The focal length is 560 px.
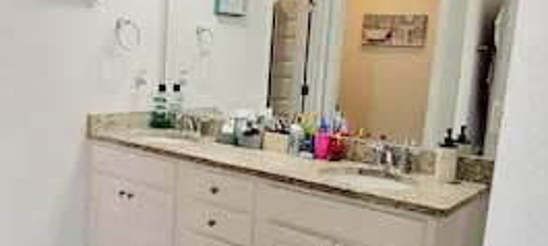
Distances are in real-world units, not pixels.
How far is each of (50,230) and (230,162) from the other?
1.07 metres

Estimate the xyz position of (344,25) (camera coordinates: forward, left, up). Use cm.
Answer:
(266, -30, 44)

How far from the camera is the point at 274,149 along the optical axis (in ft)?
8.81

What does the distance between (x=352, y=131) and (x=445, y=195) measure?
2.20 feet

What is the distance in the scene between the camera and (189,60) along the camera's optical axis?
3.07 m

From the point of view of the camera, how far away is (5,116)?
7.65 feet

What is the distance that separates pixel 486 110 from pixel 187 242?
4.24 feet

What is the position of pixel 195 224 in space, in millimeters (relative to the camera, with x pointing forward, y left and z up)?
(2358, 346, -433)

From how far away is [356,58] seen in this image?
2628 millimetres

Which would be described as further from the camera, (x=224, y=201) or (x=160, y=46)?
(x=160, y=46)

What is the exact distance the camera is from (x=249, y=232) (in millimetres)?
2211

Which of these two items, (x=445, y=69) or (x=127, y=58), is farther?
(x=127, y=58)

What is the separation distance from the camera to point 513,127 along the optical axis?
0.75 metres

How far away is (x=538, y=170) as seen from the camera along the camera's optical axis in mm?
736

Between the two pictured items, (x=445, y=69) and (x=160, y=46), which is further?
(x=160, y=46)

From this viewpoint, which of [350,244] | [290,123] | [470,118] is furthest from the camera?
[290,123]

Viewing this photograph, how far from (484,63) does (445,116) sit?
247 mm

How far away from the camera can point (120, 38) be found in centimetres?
282

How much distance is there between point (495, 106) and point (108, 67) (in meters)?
1.75

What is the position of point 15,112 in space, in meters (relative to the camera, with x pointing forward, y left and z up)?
(2.37, 1.18, 0.05)

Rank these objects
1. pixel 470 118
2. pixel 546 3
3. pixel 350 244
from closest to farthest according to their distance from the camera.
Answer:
1. pixel 546 3
2. pixel 350 244
3. pixel 470 118

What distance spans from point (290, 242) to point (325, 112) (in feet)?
2.59

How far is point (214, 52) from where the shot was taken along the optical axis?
10.0 ft
